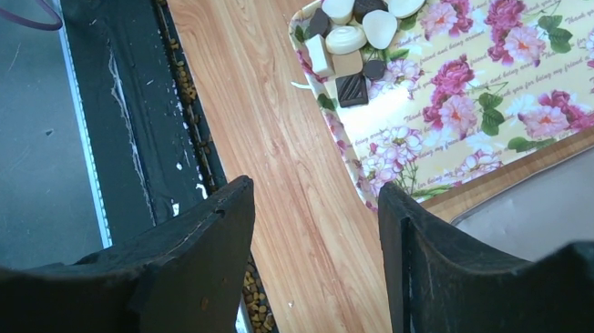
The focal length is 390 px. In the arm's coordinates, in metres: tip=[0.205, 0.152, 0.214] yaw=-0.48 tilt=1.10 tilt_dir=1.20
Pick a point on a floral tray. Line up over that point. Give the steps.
Floral tray: pixel (560, 29)
Spot straight below the gripper: (374, 208)
Gap right in the picture ≈ 0.161 m
Gap up in the picture ≈ 0.145 m
Picture right, in the arm's axes = (cos(yaw), sin(yaw)) = (cos(-0.48), sin(-0.48)) = (0.887, -0.462)
Picture up, in the arm's axes = (-sin(yaw), cos(yaw)) = (0.462, 0.887)
Move = gap right × picture right + gap up × picture up = 0.161 × (0.887, -0.462) + 0.145 × (0.462, 0.887) = (0.210, 0.054) m
New position = tip + move = (0.205, 0.152) + (0.210, 0.054) = (0.415, 0.206) m
Distance to move = √(0.210² + 0.054²) = 0.217 m
Already lined up (within 0.02 m)? 0.217 ≥ 0.02, so no
